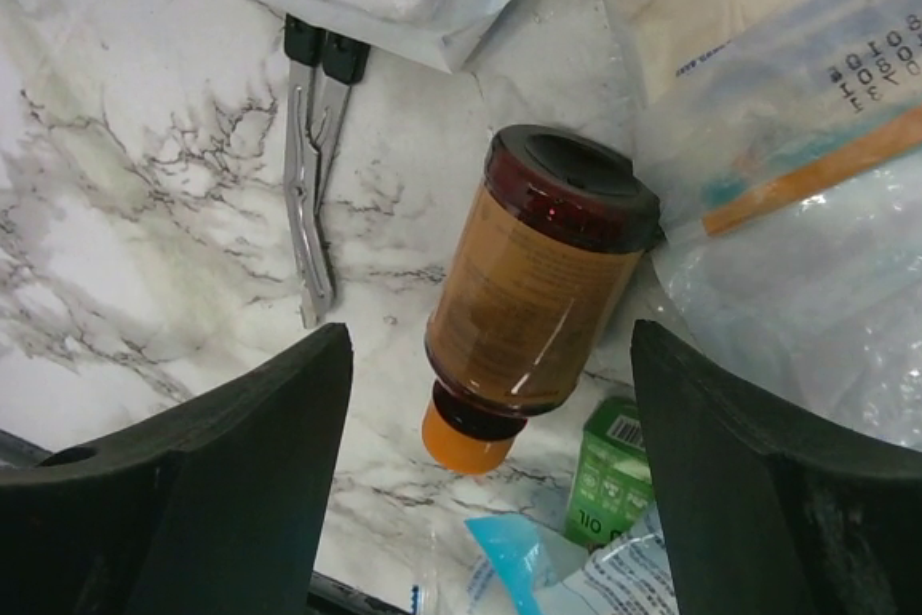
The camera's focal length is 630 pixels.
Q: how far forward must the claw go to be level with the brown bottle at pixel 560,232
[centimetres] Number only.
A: 1.0
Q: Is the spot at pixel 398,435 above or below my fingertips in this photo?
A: below
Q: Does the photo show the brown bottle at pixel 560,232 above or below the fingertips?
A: above
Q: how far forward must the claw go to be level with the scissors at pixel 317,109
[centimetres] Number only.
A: 8.8
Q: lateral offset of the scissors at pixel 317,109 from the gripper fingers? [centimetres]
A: left by 5.8
